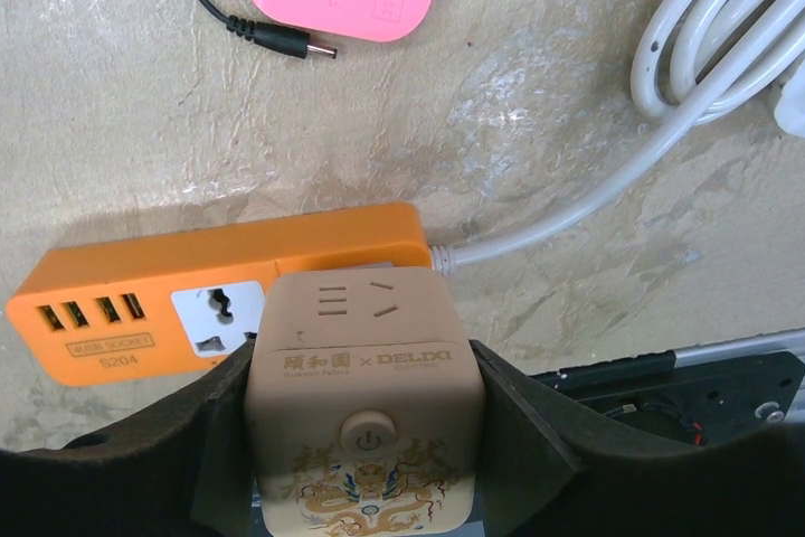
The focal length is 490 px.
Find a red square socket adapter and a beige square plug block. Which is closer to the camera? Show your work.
Red square socket adapter: at (379, 21), depth ≈ 15.0 cm
Beige square plug block: at (366, 403), depth ≈ 10.8 cm
Compare the depths: 10.8 < 15.0
Closer: beige square plug block
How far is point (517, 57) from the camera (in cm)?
17.4
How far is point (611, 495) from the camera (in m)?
0.062
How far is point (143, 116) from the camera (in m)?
0.174
